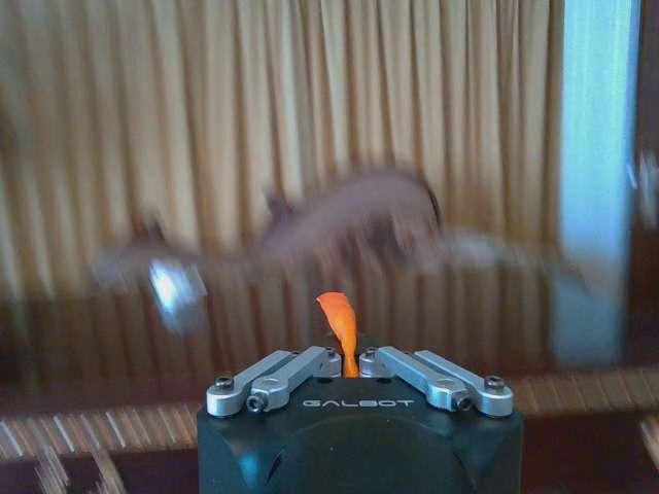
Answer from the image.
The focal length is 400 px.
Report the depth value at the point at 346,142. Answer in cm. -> 244.2 centimetres
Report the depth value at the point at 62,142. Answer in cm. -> 231.1 centimetres
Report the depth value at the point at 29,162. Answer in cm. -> 231.0 centimetres
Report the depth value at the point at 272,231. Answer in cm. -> 193.7 centimetres
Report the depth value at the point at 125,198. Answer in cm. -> 238.4 centimetres
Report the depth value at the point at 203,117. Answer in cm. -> 236.0 centimetres
